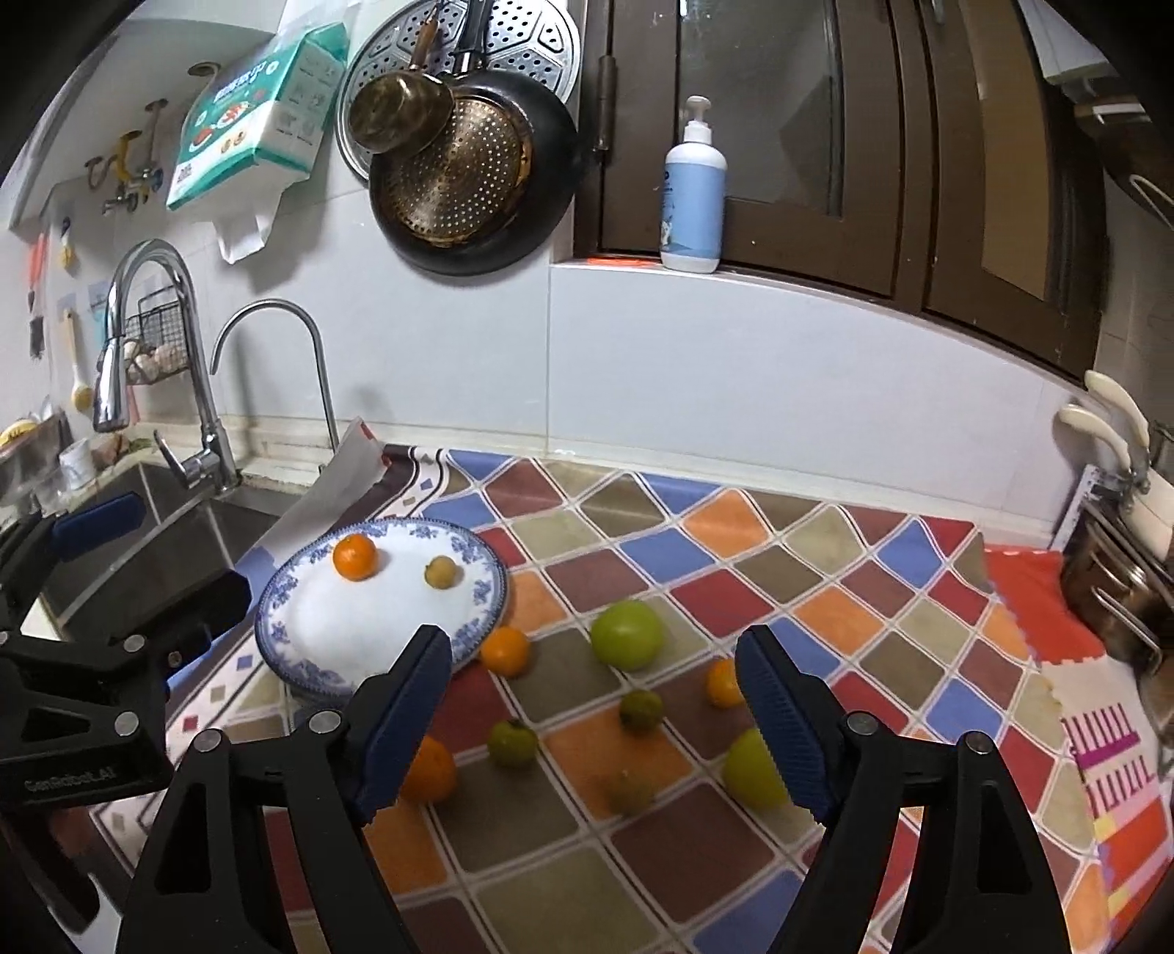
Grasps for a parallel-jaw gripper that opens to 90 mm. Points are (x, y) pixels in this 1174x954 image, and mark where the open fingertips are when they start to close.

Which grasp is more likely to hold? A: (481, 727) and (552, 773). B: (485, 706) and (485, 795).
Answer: A

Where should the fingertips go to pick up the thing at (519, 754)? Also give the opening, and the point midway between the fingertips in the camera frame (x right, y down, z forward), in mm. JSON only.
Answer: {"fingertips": [[473, 756], [556, 744]], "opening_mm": 50, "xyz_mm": [-46, 145, 236]}

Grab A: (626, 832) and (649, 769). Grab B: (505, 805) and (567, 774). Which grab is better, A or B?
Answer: A

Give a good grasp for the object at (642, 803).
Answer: [[620, 826], [641, 771]]

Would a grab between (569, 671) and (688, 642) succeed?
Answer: Yes

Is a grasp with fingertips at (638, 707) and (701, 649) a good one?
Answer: No

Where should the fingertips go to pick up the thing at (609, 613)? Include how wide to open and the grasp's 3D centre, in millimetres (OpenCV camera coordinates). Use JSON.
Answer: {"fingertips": [[577, 618], [685, 666]], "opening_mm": 85, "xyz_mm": [25, 96, 305]}

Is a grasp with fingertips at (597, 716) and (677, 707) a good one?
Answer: Yes

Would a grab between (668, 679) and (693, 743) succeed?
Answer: No

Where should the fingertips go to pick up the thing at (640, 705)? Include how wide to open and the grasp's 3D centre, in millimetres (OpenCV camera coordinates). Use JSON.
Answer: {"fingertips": [[602, 710], [677, 726]], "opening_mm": 49, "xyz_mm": [29, 134, 261]}

